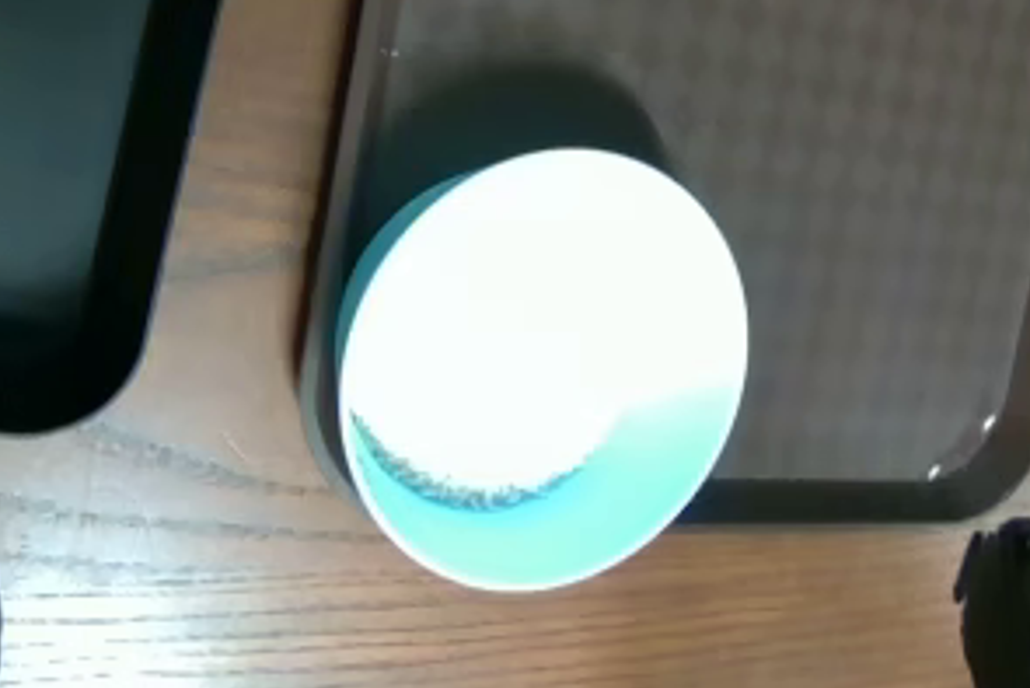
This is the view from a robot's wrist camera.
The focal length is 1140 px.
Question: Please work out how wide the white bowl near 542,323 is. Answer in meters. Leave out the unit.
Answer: 0.115

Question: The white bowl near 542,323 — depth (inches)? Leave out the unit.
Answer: 13.1

